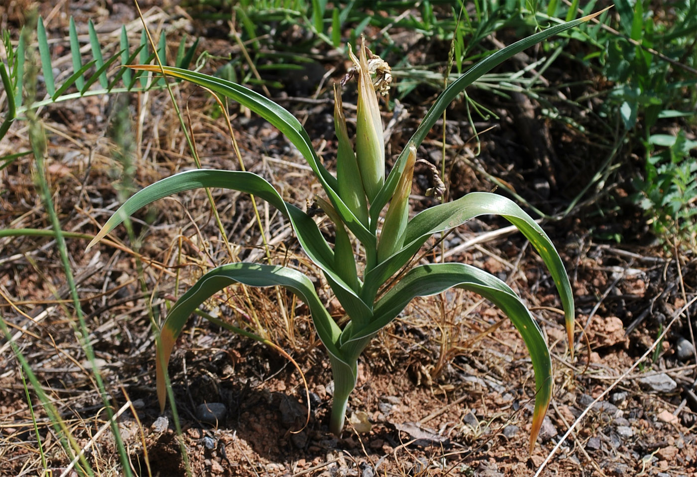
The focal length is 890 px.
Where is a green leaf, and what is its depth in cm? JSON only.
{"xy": [259, 190], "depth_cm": 45.6}
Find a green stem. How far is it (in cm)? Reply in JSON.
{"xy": [341, 392], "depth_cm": 52.2}
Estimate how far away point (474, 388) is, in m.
0.59
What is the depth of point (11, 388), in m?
0.59
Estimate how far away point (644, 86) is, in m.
0.68
